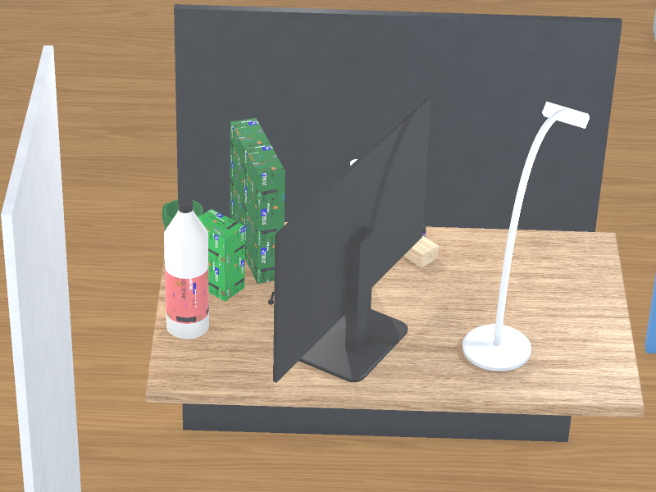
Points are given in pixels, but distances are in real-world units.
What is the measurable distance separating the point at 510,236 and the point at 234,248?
0.591 metres

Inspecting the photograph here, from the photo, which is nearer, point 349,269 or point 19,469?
point 349,269

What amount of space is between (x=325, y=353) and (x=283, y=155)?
811 millimetres

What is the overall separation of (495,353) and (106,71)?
2.939m

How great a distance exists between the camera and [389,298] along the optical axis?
427.7 cm

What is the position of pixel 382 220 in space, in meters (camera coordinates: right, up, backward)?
(0.110, 0.052, -4.081)

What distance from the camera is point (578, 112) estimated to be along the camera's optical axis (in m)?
4.057

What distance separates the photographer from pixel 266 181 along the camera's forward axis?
13.631 ft

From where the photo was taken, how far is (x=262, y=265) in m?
4.279

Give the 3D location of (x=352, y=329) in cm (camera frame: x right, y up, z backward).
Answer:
(4.9, -16.8, -409.1)

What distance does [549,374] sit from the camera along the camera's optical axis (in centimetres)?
409.0

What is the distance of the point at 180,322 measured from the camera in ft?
13.536

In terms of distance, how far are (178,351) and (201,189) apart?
81.3cm

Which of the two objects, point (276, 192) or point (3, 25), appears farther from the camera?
point (3, 25)

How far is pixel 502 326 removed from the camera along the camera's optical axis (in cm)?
410.3

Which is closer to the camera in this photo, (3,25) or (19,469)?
(19,469)

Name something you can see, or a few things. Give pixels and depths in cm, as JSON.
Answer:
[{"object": "block", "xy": [423, 252], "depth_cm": 435.4}, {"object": "box", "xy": [225, 254], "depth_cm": 417.9}]

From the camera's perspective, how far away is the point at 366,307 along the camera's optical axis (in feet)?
13.414
